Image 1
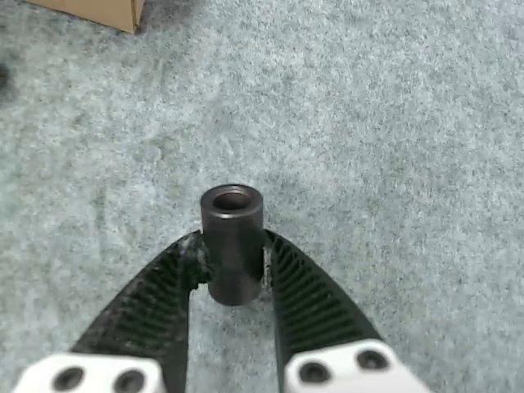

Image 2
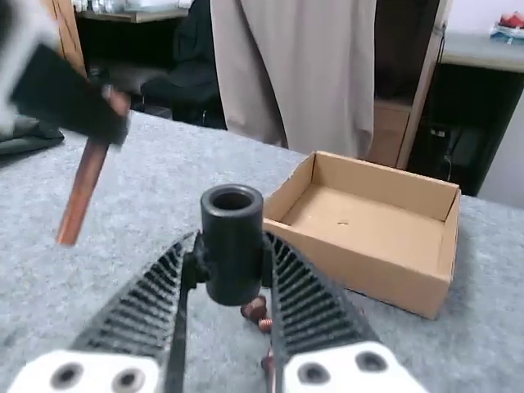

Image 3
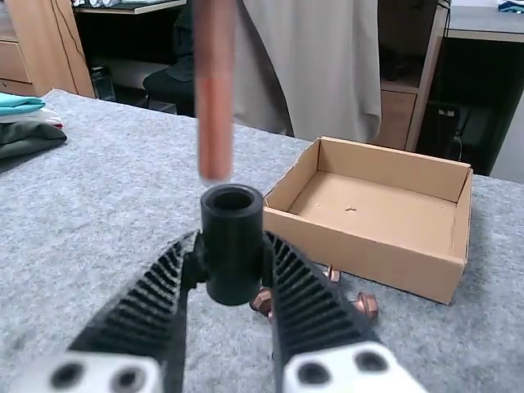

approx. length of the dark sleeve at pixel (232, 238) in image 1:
0.04 meters
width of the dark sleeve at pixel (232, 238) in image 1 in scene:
0.02 meters
